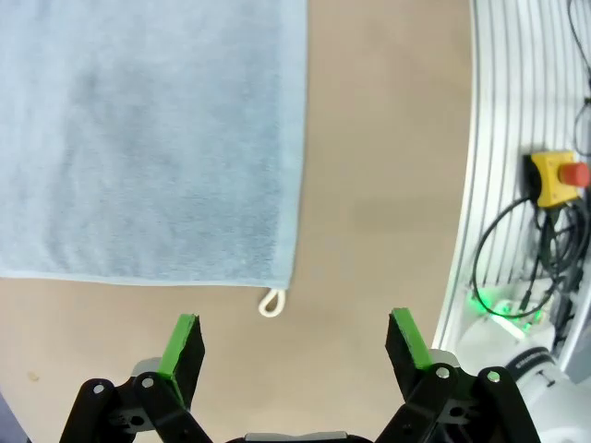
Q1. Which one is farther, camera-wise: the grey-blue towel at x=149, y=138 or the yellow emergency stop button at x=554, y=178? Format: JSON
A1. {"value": "yellow emergency stop button"}

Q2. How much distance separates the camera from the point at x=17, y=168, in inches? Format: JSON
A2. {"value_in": 9.5}

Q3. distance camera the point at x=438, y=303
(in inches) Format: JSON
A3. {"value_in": 12.6}

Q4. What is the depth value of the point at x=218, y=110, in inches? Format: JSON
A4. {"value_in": 9.8}

